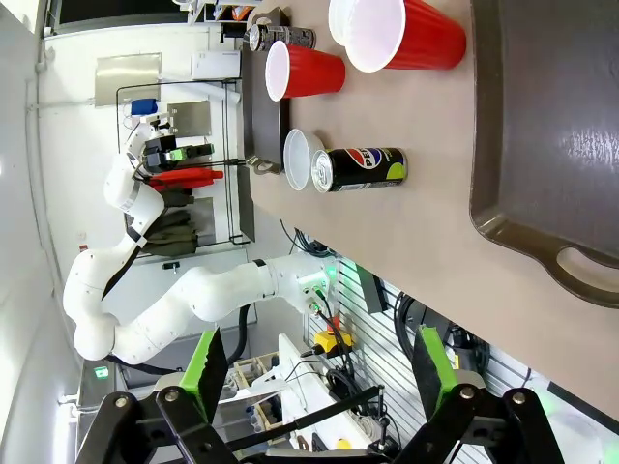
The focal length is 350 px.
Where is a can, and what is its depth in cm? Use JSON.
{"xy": [340, 169], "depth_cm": 39.6}
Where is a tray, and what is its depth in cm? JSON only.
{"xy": [545, 188], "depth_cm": 27.0}
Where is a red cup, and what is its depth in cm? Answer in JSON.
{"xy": [300, 72], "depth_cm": 47.4}
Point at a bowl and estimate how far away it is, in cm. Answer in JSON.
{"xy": [302, 144], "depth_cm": 61.3}
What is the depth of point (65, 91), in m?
3.04
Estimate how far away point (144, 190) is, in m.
0.83
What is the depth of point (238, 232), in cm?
475.2
